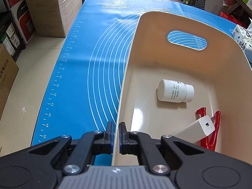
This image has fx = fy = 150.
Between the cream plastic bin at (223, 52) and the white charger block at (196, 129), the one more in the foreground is the white charger block.
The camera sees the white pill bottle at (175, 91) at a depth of 23.9 centimetres.
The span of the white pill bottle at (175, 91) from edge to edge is 3.7 centimetres.
